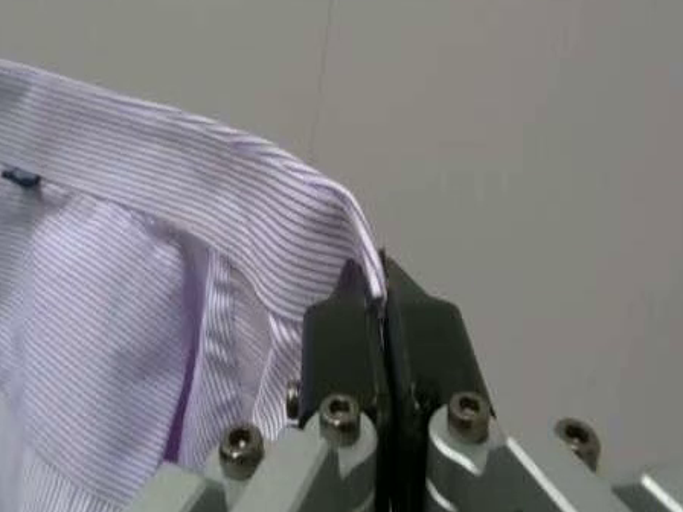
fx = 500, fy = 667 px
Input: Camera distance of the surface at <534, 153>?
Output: around 57.7cm
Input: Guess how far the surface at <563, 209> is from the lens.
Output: around 57.5cm
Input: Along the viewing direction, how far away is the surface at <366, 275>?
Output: around 13.3cm
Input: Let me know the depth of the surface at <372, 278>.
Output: around 13.0cm
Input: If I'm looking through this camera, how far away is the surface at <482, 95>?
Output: around 58.8cm
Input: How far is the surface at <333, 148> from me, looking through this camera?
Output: around 67.6cm
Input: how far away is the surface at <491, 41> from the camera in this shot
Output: around 57.6cm
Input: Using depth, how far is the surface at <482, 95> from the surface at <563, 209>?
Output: around 13.4cm
